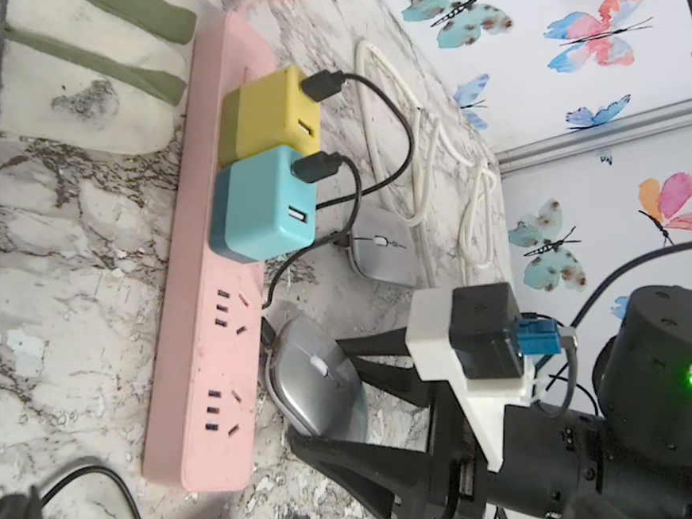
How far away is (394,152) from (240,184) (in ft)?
1.020

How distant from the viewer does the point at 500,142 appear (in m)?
0.937

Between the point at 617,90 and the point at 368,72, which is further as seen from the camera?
the point at 617,90

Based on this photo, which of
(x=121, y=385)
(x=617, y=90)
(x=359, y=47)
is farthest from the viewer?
(x=617, y=90)

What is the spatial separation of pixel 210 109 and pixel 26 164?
97 mm

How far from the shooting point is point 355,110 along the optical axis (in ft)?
1.530

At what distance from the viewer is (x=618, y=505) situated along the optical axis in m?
0.271

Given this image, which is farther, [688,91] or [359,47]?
[688,91]

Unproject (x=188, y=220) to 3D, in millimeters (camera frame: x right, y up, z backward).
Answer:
(-76, 18, -249)

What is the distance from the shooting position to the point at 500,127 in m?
0.895

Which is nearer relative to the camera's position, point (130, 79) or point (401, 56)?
point (130, 79)

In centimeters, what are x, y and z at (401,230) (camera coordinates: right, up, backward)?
(4.6, 2.4, -46.9)

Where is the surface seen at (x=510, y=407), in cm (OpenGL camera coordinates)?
(8.3, -7.0, -29.3)

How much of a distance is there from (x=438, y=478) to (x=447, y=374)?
0.223 ft

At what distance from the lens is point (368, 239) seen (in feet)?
1.370

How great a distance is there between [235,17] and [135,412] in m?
0.198

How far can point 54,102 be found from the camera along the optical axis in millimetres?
200

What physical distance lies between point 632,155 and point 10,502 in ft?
3.224

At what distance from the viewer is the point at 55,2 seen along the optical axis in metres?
0.204

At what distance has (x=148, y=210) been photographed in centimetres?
24.5

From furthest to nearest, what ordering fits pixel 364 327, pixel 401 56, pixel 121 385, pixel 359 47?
pixel 401 56 → pixel 359 47 → pixel 364 327 → pixel 121 385

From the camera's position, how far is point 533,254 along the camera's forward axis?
3.105ft

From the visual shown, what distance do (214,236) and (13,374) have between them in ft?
0.315
